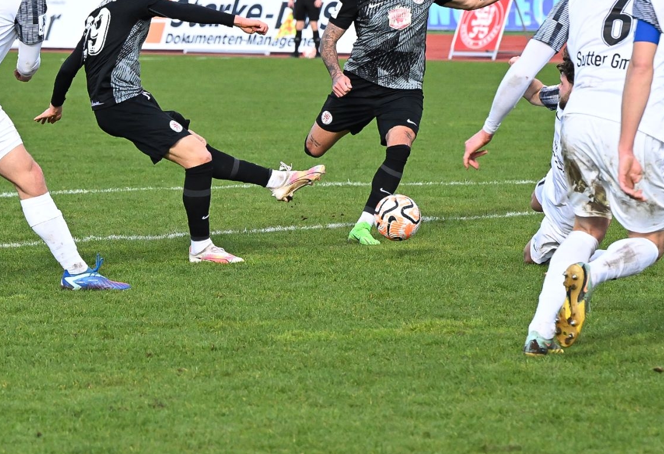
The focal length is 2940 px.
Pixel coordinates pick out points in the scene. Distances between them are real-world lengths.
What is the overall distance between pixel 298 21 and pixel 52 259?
3553 cm

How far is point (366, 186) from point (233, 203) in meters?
1.63

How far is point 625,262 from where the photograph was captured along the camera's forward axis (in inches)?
470

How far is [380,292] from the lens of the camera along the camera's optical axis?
14449 millimetres

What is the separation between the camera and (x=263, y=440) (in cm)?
930

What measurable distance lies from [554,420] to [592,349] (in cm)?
217

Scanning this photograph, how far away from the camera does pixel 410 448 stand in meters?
9.12

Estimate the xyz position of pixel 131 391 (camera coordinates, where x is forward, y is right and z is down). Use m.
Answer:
(10.60, -0.72, 0.59)

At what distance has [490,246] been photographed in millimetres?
17139

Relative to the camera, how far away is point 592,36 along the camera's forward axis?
12.4 meters

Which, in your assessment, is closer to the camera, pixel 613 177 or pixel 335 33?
pixel 613 177

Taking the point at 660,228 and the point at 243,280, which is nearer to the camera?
the point at 660,228

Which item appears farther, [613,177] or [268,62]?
[268,62]

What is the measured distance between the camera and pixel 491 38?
168ft

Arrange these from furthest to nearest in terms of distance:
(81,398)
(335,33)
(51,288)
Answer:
(335,33) > (51,288) > (81,398)

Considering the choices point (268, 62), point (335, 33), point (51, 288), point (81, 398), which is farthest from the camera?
point (268, 62)

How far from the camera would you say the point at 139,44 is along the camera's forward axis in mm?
16287

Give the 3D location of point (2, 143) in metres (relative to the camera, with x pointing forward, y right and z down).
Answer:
(14.83, -1.67, -0.42)

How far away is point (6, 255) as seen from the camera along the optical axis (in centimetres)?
1679

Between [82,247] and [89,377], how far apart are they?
6.44 metres

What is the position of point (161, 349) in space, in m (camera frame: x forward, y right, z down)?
(11.97, -0.69, 0.50)

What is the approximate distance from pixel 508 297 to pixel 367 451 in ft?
16.8

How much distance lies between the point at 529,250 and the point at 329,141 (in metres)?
3.36
